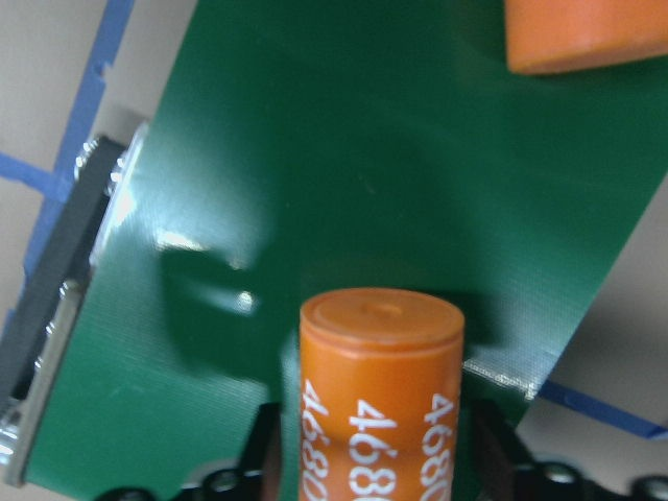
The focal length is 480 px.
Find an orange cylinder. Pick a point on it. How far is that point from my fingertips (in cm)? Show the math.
Where the fingertips would meet: pixel (374, 426), depth ≈ 16.0 cm
Orange cylinder: pixel (381, 349), depth ≈ 11.7 cm
Forward = object depth − fingertip depth = 11.7 − 16.0 = -4.3 cm
Right of the fingertips ≈ -0.2 cm
Down from the fingertips ≈ -3.4 cm
Straight-line distance = √(forward² + right² + down²) = √((-4.3)² + (-0.2)² + (-3.4)²) = 5.5 cm
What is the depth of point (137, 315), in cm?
15.3
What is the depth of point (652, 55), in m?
0.131
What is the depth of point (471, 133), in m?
0.144
